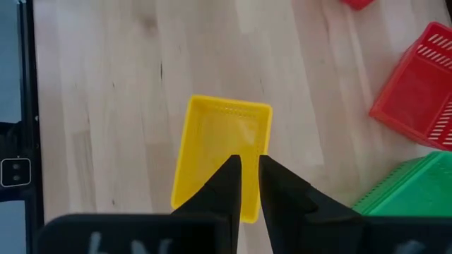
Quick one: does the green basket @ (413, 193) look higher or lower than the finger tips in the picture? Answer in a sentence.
In the picture, the green basket @ (413, 193) appears lower than the finger tips.
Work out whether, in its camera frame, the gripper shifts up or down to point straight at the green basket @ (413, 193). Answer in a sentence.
Seen from the hand camera, aiming at the green basket @ (413, 193) calls for a shift down.
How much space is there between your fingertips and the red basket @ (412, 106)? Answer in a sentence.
The separation between the fingertips and the red basket @ (412, 106) measures 37.9 centimetres.
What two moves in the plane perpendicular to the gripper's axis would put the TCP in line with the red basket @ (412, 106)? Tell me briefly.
Move 28.2 centimetres right and 4.0 centimetres down.
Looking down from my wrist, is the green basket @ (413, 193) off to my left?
no
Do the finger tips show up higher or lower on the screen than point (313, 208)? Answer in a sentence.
The finger tips are higher in the photo.
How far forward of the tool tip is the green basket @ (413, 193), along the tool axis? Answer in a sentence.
The fingertips would draw even with the green basket @ (413, 193) after a forward move of 18.4 centimetres.
